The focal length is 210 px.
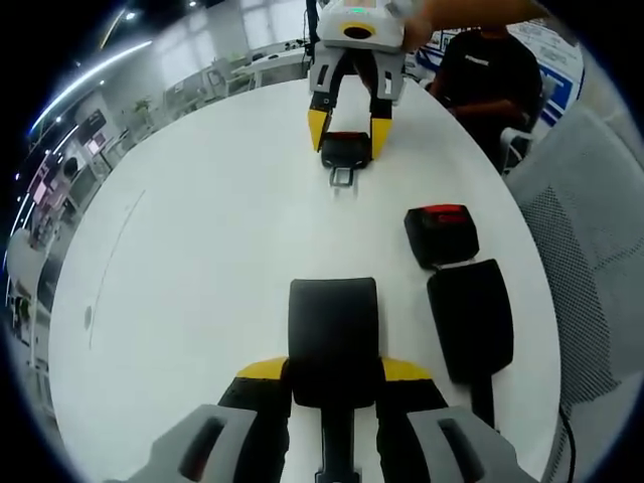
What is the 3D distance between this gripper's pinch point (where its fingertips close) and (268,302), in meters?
0.062

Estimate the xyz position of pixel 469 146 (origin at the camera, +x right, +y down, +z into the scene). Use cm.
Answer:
(20.3, -15.5, 22.9)

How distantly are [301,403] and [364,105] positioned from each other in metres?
0.402

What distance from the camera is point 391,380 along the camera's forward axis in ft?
0.257

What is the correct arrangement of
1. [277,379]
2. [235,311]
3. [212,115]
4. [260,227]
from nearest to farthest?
[277,379]
[235,311]
[260,227]
[212,115]

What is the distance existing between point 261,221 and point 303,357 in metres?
0.128

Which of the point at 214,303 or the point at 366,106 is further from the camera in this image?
the point at 366,106

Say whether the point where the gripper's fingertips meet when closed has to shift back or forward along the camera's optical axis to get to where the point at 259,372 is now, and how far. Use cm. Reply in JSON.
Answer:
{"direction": "back", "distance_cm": 3.1}

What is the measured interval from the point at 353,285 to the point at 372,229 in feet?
0.233

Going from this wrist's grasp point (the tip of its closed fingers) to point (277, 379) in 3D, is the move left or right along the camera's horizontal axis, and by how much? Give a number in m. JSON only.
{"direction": "left", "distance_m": 0.026}

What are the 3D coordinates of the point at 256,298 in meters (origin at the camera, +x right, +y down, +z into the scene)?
(-0.054, 0.033, 0.150)

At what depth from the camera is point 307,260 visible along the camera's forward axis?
6.34 inches

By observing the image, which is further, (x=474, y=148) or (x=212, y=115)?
(x=212, y=115)

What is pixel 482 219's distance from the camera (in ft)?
0.548

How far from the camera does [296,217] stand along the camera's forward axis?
0.596ft

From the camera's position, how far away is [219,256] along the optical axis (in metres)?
0.170

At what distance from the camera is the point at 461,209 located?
0.140m

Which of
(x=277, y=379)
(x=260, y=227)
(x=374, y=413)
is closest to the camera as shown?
(x=277, y=379)

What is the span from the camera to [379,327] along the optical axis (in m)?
0.132

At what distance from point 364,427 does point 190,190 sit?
0.302 m

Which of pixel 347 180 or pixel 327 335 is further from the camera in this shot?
pixel 347 180

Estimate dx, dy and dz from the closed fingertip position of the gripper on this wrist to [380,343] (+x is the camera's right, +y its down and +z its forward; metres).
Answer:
(0.030, 0.000, 0.011)

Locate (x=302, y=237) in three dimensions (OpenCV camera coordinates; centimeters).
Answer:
(-2.1, -1.3, 17.1)

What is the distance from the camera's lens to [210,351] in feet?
0.426

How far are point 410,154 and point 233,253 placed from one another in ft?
0.711

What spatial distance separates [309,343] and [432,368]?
0.087 metres

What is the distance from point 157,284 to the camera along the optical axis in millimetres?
161
